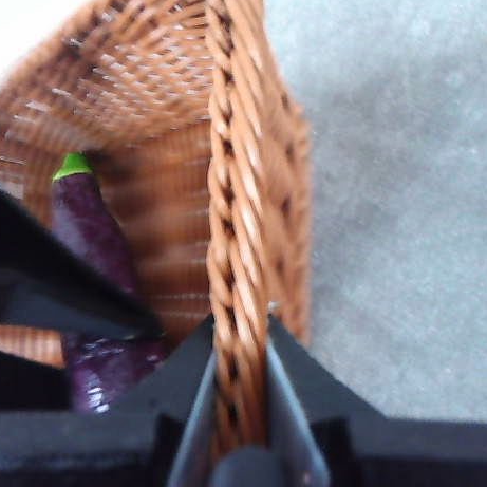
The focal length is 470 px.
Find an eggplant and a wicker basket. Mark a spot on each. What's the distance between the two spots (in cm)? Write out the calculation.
Eggplant: at (105, 368), depth ≈ 19.8 cm
Wicker basket: at (156, 80), depth ≈ 22.0 cm
Offset in the image plane ≈ 12.8 cm
Depth offset = 22.0 - 19.8 = 2.2 cm
Straight-line distance = sqrt(offset in the image plane^2 + depth offset^2) = sqrt(12.8^2 + 2.2^2) = 13.0 cm
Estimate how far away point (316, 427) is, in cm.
7.7
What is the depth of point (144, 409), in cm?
8.1
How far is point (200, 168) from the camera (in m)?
0.238
